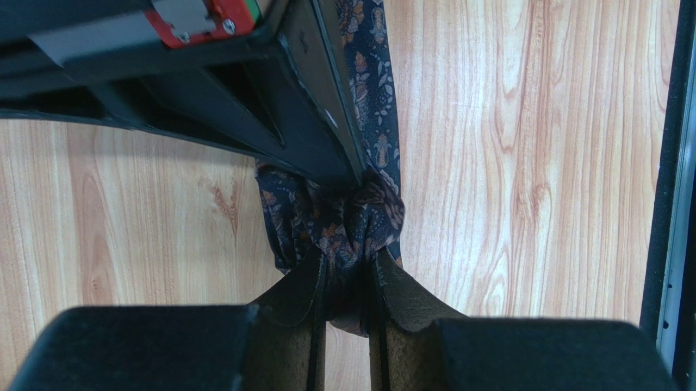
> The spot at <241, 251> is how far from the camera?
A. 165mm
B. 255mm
A.
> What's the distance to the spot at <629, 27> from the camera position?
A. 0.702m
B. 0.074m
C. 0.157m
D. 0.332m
C.
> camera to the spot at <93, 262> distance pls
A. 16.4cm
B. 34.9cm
A.
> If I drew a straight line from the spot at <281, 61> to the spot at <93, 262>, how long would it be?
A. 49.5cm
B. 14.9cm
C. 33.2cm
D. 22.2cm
B.
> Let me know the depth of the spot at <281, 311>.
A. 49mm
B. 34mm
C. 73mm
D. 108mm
C.
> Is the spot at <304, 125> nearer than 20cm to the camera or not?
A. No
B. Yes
B.
